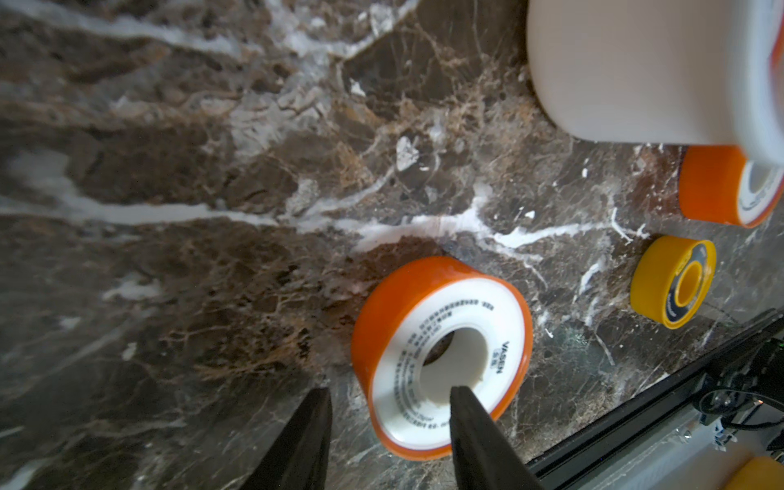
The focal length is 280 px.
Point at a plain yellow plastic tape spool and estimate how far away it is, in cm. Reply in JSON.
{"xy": [673, 274], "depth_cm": 16.5}
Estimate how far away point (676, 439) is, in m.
0.271
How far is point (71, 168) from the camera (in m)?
0.068
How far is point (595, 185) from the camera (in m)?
0.145
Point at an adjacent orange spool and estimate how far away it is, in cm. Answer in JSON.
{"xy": [434, 300], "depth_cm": 9.3}
